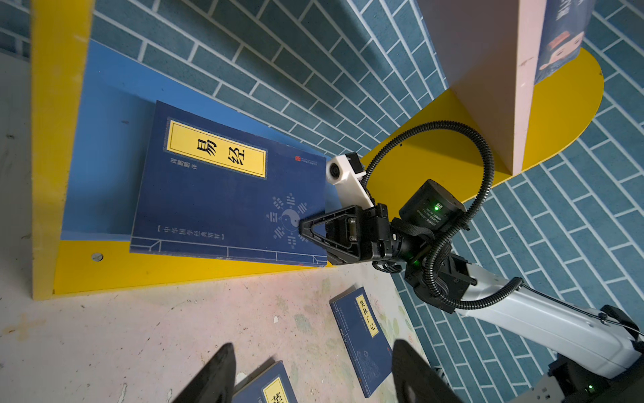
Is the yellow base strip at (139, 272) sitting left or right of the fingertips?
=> Looks like left.
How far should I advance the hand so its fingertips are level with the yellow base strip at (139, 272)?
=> 166 millimeters from the fingertips.
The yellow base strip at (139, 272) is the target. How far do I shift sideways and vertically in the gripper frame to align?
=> Shift 214 millimeters left and 92 millimeters down.
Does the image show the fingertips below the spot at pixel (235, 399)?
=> No.
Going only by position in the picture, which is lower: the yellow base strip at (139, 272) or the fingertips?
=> In the picture, the fingertips appear lower than the yellow base strip at (139, 272).
